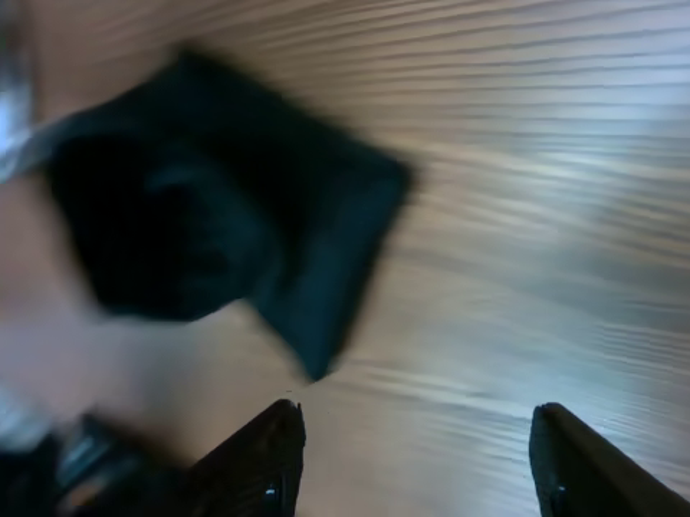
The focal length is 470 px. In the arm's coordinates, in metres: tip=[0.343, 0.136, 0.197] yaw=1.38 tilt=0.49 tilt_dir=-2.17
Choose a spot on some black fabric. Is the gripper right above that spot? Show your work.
Black fabric: pixel (229, 203)
Spot straight below the gripper: (571, 240)
Gap right in the image: about -0.259 m
Gap up in the image: about 0.009 m
Image right, in the arm's axes = (cos(yaw), sin(yaw)) = (cos(1.38), sin(1.38)) = (0.190, 0.982)
Image up, in the arm's axes = (-sin(yaw), cos(yaw)) = (-0.982, 0.190)
Move = gap right * image right + gap up * image up = -0.259 * (0.190, 0.982) + 0.009 * (-0.982, 0.190) = (-0.058, -0.253) m
Target = tip + move = (0.343, 0.136) + (-0.058, -0.253) = (0.285, -0.117) m
Length of the move = sqrt((-0.058)^2 + (-0.253)^2) = 0.260 m
Lined up (within 0.02 m)? 0.260 >= 0.02, so no
